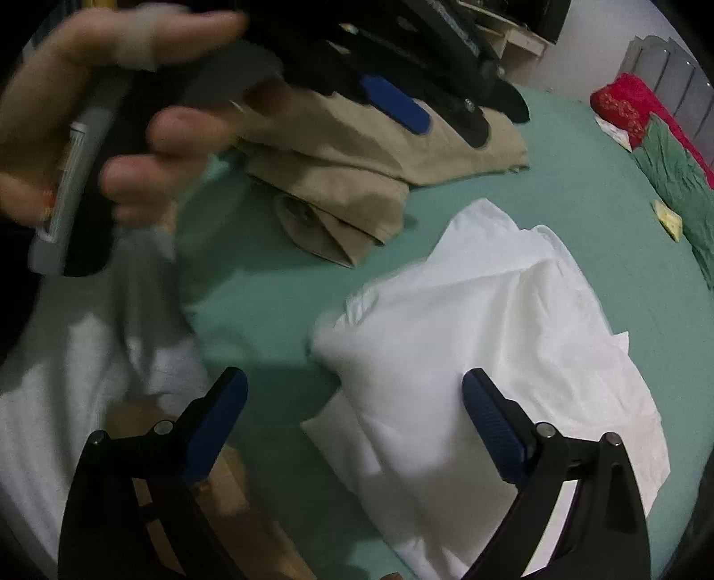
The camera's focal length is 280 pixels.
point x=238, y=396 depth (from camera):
102 millimetres
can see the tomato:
N
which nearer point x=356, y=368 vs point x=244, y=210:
point x=356, y=368
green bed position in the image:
x=557, y=178
